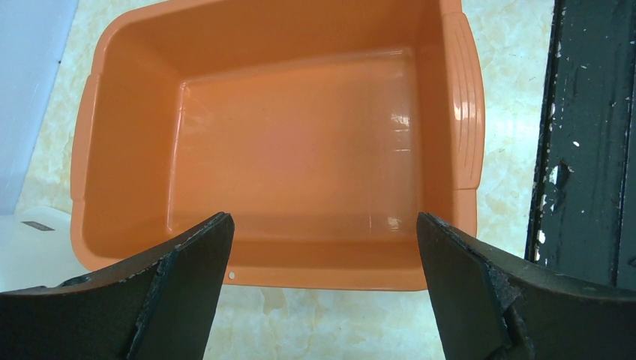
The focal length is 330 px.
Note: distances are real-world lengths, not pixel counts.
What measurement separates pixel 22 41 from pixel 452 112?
2.160ft

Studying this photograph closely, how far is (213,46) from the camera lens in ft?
1.252

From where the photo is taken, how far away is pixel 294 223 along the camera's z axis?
1.209ft

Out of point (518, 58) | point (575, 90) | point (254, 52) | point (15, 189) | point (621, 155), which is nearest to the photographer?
point (621, 155)

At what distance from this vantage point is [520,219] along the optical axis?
0.309 metres

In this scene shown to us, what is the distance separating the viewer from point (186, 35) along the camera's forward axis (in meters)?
0.366

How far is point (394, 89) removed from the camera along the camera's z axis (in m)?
0.364

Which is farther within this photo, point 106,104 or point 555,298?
point 106,104

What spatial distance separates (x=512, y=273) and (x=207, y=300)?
98mm

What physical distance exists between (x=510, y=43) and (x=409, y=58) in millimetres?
104

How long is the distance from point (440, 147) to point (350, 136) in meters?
0.123

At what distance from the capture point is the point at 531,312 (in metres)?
0.067

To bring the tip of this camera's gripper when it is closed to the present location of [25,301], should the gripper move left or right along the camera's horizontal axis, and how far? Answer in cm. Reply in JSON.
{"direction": "left", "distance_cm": 4.3}

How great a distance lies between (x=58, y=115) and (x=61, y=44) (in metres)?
0.135

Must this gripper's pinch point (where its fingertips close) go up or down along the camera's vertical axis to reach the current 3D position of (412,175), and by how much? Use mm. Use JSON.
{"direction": "up", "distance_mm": 25}

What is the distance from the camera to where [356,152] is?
363 mm

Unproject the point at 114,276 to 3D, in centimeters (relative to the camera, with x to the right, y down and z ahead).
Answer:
(-5.0, 2.3, 7.7)

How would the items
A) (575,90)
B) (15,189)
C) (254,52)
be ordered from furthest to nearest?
(15,189)
(254,52)
(575,90)

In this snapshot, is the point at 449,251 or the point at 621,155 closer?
the point at 449,251

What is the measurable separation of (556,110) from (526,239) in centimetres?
13.0

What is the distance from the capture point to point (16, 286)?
30.8cm

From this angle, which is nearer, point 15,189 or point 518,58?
point 518,58

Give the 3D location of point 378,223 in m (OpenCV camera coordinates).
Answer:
(0.058, 0.046, 0.343)

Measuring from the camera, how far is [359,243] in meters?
0.341

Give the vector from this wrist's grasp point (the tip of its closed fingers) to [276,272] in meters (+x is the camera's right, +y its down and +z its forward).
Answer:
(-0.037, 0.053, 0.105)

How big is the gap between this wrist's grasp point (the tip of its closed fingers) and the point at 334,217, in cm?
20.9

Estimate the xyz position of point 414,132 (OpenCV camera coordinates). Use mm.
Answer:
(98, -51, 349)
